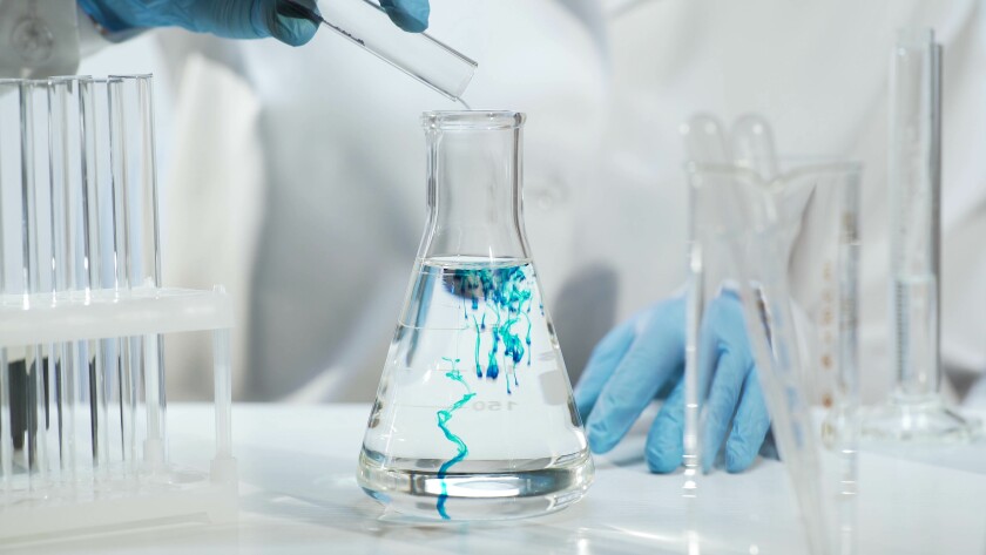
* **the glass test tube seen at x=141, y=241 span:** 15.5cm
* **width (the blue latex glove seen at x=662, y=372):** 8.1cm
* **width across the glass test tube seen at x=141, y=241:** 1.4cm
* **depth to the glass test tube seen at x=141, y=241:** 68.2cm
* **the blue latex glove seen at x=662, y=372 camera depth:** 79.9cm
